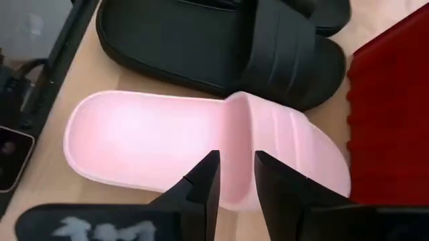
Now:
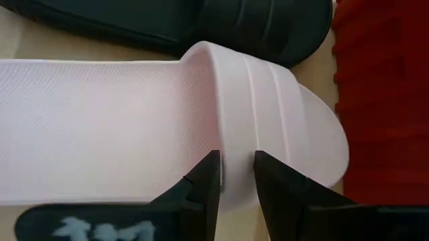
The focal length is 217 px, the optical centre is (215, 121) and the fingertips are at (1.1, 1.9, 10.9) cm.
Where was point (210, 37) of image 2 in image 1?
[248, 88]
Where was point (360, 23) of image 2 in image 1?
[370, 77]
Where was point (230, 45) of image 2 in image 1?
[263, 95]
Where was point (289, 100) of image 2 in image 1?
[303, 136]
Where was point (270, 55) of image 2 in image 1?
[291, 102]
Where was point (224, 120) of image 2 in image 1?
[254, 148]
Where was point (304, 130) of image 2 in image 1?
[315, 162]
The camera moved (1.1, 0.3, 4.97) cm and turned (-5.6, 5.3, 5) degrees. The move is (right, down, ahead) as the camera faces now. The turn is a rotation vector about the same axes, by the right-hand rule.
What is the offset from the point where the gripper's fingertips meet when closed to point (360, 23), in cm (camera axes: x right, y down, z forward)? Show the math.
In image 1: (370, 77)
Lens distortion: small
Corrected for the turn = (370, 77) rotated by (5.6, -5.3, -5) degrees = (340, 45)
Disparity in y = 45 − 23 = 22 px
Pixels from centre = 45 − 121 = -76 px
Depth = (focal length × move down − pixels from centre × move ahead) ÷ disparity = (217 × 0.3 − (-76) × 4.97) ÷ 22 = (65.1 − (-377.72)) ÷ 22 = 442.82 ÷ 22 = 20.1 cm
Right of the camera ≈ 13.6 cm
Down from the camera ≈ -9.2 cm
From the fingertips = (right, down, depth) − fingertips = (13.6, -9.2, 20.1) − (1.1, 1.9, 10.9) = (12.5, -11.1, 9.2) cm
Between the fingers? no
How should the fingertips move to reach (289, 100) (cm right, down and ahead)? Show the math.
In image 1: (303, 136)
Lens distortion: small
Corrected for the turn = (303, 136) rotated by (5.6, -5.3, -5) degrees = (280, 108)
Disparity in x = 280 − 289 = -9 px, too small to triangulate
Depth ≈ 13.4 cm
Right of the camera = (x − centre x) × depth ÷ focal length = (289 − 215) × 13.4 ÷ 217 = 4.6 cm
Down from the camera = (y − centre y) × depth ÷ focal length = (100 − 121) × 13.4 ÷ 217 = -1.3 cm
From the fingertips = (right, down, depth) − fingertips = (4.6, -1.3, 13.4) − (1.1, 1.9, 10.9) = (3.5, -3.2, 2.5) cm
Between the fingers? no
